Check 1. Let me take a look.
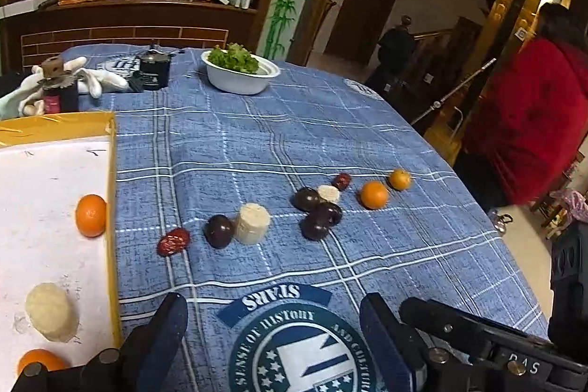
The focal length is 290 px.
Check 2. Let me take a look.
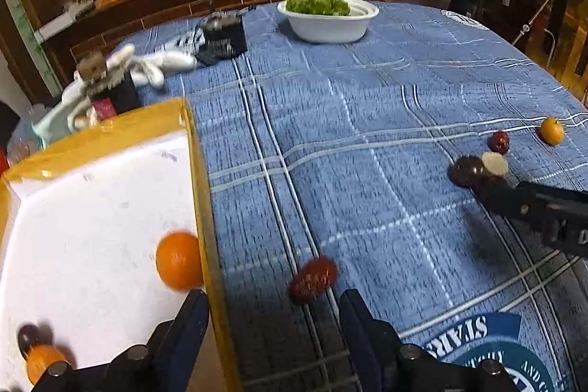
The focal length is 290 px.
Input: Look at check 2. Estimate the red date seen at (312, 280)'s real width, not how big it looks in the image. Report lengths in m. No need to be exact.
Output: Roughly 0.02 m.
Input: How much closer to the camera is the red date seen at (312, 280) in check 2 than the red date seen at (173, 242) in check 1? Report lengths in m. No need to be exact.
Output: 0.07 m.
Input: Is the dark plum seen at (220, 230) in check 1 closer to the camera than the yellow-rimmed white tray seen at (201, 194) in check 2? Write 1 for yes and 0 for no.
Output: 0
